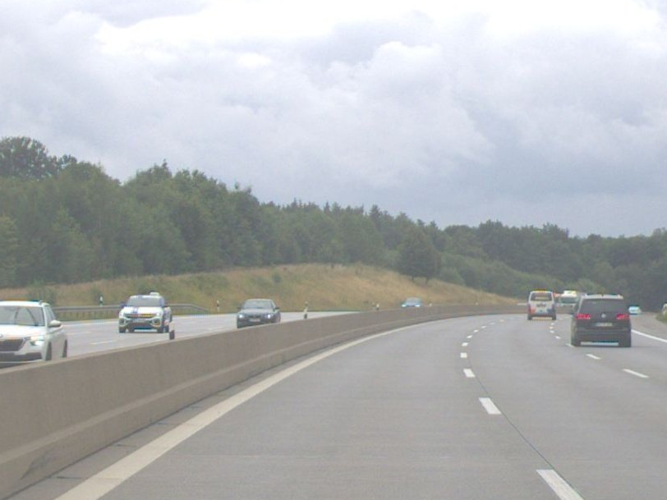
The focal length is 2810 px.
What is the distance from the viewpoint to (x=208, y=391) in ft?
127

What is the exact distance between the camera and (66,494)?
21.2 m

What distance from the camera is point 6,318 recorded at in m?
59.0

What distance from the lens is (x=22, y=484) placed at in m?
20.5

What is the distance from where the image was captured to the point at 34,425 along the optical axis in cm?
2186

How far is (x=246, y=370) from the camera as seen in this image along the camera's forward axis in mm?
45329

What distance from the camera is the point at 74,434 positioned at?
24007 mm
